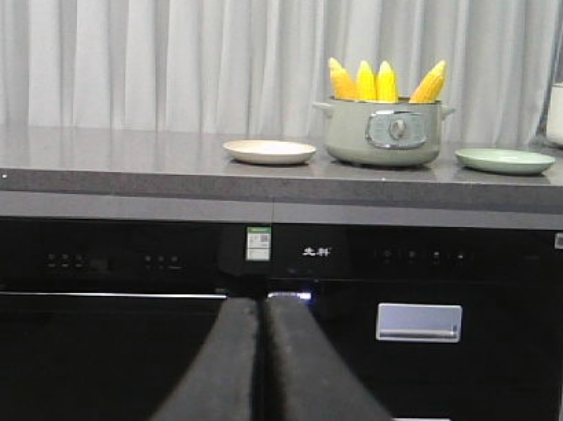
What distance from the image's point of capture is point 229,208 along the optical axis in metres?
1.25

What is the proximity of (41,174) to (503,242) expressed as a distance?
860mm

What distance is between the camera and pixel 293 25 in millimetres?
1805

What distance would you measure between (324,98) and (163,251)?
0.77 meters

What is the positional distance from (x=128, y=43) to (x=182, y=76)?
0.16 metres

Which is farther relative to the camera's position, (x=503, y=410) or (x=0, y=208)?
(x=503, y=410)

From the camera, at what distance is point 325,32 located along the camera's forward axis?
1.78 m

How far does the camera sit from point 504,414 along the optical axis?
1.40 metres

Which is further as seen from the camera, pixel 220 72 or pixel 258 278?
pixel 220 72

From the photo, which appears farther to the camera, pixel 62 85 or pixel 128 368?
pixel 62 85

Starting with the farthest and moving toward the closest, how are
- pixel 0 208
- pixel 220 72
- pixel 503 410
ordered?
1. pixel 220 72
2. pixel 503 410
3. pixel 0 208

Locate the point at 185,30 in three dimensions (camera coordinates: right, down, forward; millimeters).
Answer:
(-254, -474, 1773)

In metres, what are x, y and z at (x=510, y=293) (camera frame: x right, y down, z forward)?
(0.436, 0.158, 1.339)

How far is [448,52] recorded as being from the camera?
1847 mm

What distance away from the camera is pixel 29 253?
4.055 ft

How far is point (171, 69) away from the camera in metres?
1.79

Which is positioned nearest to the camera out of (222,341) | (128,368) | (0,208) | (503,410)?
(222,341)

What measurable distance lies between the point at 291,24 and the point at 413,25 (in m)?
0.32

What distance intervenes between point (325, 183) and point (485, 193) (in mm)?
295

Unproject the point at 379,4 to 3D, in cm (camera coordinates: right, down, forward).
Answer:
(25.8, -54.4, 178.6)

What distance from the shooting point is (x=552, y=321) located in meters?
1.36

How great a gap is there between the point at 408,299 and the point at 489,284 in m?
0.16

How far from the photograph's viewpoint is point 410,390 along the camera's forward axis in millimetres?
1372
